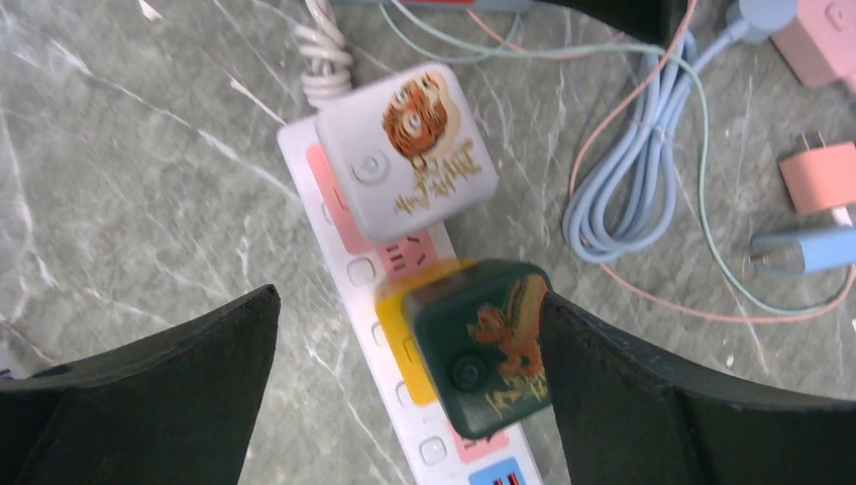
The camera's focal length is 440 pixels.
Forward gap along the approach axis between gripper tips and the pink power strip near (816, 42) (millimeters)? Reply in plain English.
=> Only counting the approach direction, the pink power strip near (816, 42) is forward of the fingertip plane by 217 mm.
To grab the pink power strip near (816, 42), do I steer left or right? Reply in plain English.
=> The side of the gripper that the pink power strip near (816, 42) is on is the right.
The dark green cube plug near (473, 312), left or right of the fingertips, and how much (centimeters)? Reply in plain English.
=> The left/right gap between the gripper fingers and the dark green cube plug near (473, 312) measures 2.4 cm to the right.
